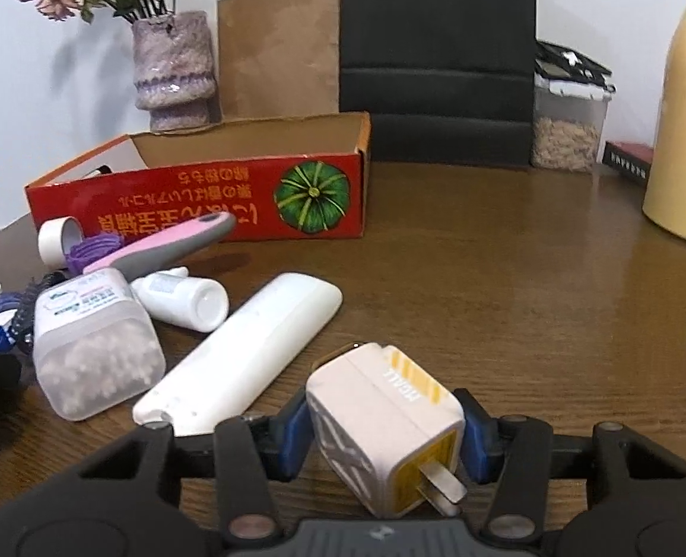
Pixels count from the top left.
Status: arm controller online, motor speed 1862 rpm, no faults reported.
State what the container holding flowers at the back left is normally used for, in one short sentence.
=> It is normally used for holding and displaying flowers.
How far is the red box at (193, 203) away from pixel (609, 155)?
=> Roughly 0.557 m in a straight line.
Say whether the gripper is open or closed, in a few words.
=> Partly open, around an object.
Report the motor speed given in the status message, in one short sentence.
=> The motor speed is 1862 rpm.
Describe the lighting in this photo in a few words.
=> Fairly even indoor lighting.
